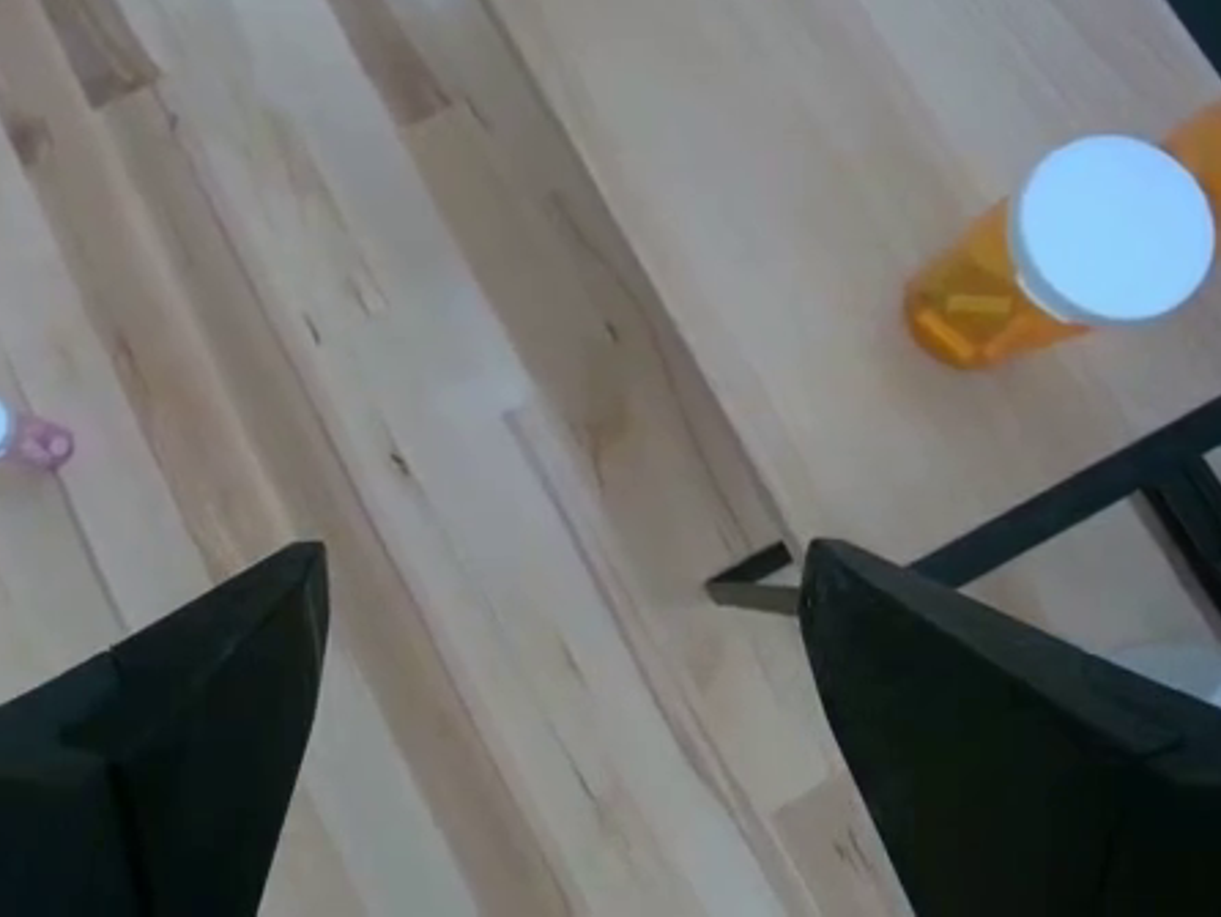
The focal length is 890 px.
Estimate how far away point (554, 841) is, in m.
0.388
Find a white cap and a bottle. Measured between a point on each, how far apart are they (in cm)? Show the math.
White cap: pixel (1112, 214), depth ≈ 20.6 cm
Bottle: pixel (1082, 258), depth ≈ 20.4 cm
Difference across the image ≈ 1.3 cm
Depth difference = 20.6 − 20.4 = 0.2 cm
Straight-line distance = √(difference across the image² + depth difference²) = √(1.3² + 0.2²) = 1.3 cm
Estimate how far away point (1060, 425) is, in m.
0.265
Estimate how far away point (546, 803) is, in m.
0.391
